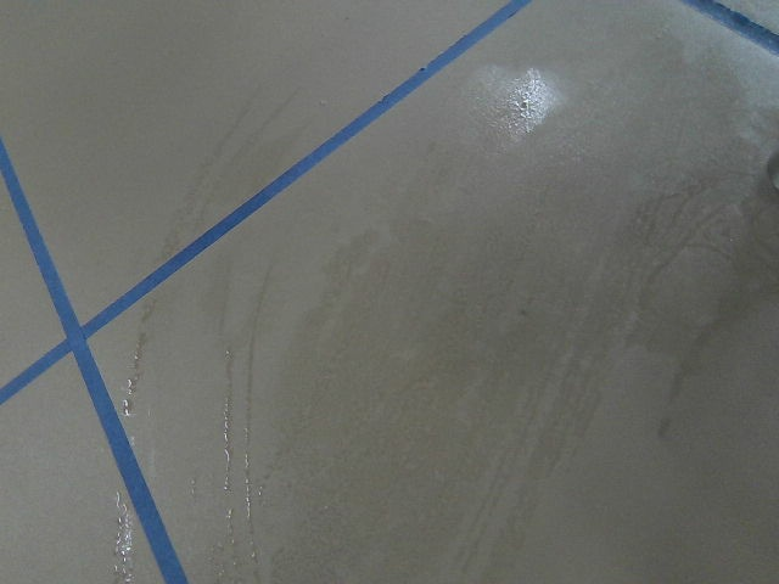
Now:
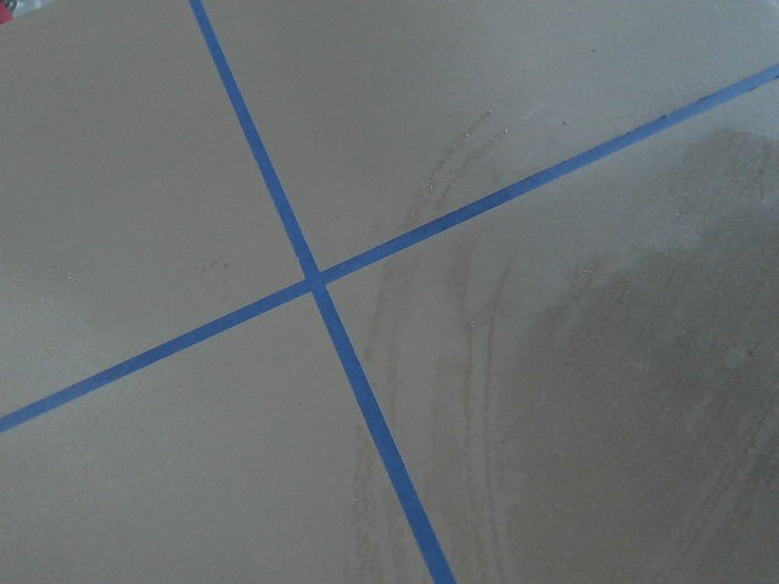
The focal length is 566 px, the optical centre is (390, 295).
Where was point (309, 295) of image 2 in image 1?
[70, 355]
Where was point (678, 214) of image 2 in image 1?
[440, 173]
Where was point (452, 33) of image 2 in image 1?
[208, 39]
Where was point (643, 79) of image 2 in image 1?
[398, 36]
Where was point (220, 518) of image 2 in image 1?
out of view
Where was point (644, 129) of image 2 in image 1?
[401, 89]
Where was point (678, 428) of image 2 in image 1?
[450, 419]
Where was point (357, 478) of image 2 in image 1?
[117, 552]
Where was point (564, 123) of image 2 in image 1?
[320, 104]
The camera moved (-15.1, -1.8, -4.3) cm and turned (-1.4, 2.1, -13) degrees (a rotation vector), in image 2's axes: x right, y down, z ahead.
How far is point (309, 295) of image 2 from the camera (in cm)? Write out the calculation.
Match in image 1: (70, 355)
Lens distortion: small
Without the rotation = (70, 355) rotated by (1.4, -2.1, 13) degrees = (39, 265)
Parallax in x = 39 - 309 = -270 px
Pixels from centre = 39 - 390 = -351 px
Depth = (focal length * move right - pixels from centre * move ahead) / parallax = (566 * (-15.1) - (-351) * (-4.3)) / (-270) = (-8546.6 - 1509.3) / (-270) = -10055.9 / (-270) = 37.2 cm
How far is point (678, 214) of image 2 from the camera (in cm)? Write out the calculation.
Match in image 1: (440, 173)
Lens distortion: small
Without the rotation = (440, 173) rotated by (1.4, -2.1, 13) degrees = (447, 171)
Parallax in x = 447 - 678 = -231 px
Pixels from centre = 447 - 390 = 57 px
Depth = (focal length * move right - pixels from centre * move ahead) / parallax = (566 * (-15.1) - 57 * (-4.3)) / (-231) = (-8546.6 - (-245.1)) / (-231) = -8301.5 / (-231) = 35.9 cm
